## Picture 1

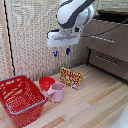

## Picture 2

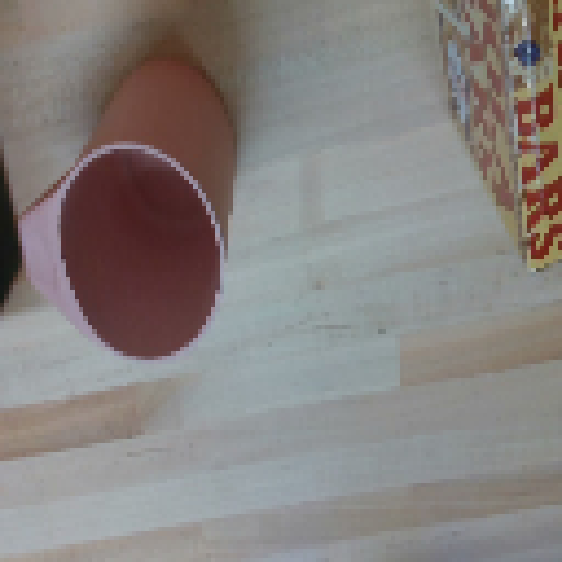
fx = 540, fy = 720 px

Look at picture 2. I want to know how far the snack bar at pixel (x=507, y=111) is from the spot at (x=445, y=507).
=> 11.8 in
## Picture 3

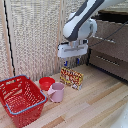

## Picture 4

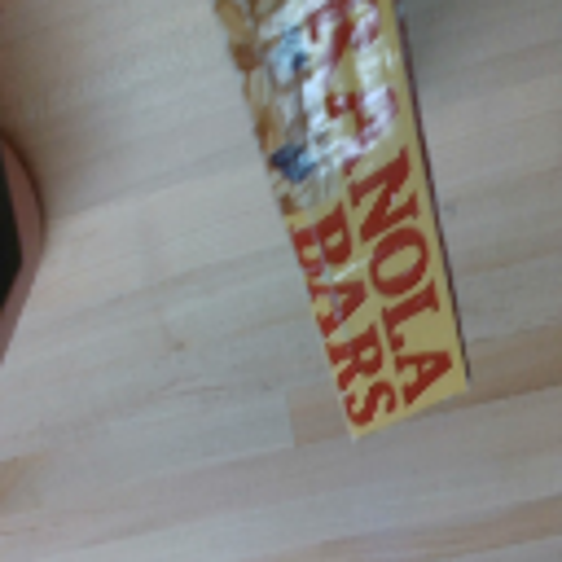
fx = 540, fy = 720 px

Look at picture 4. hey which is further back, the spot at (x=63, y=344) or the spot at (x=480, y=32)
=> The spot at (x=63, y=344)
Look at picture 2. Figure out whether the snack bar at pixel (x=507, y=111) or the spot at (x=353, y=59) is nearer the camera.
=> The snack bar at pixel (x=507, y=111)
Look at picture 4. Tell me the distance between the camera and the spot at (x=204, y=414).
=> 12.7 in
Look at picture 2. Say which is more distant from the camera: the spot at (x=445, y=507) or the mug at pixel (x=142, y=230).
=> The spot at (x=445, y=507)
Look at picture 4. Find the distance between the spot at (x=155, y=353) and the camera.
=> 11.9 in
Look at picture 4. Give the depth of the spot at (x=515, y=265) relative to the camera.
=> 11.1 in
